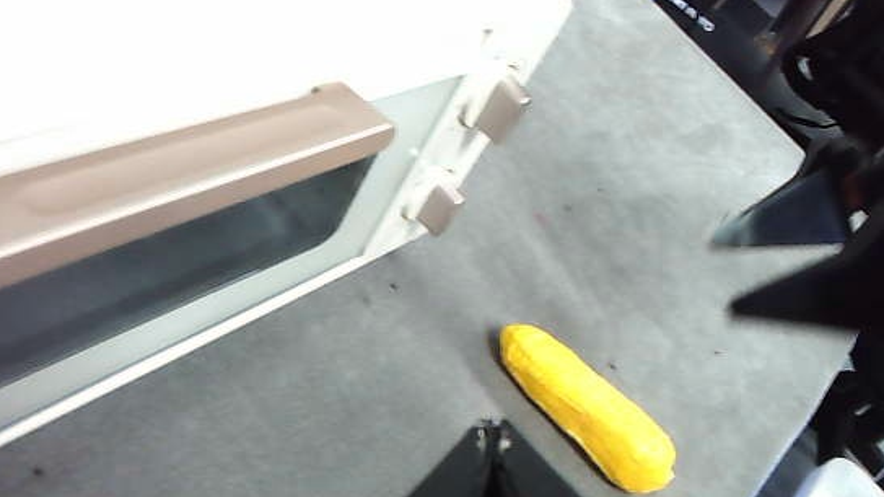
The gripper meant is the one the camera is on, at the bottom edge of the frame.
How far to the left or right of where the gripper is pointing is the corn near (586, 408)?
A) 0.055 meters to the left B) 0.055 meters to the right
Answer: B
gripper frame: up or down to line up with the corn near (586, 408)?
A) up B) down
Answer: B
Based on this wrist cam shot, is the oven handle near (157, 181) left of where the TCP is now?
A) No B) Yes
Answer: B
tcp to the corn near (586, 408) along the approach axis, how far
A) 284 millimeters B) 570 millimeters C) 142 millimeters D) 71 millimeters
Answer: A
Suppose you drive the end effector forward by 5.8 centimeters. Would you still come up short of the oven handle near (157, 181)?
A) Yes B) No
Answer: A
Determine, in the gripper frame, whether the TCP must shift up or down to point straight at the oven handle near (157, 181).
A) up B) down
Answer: A
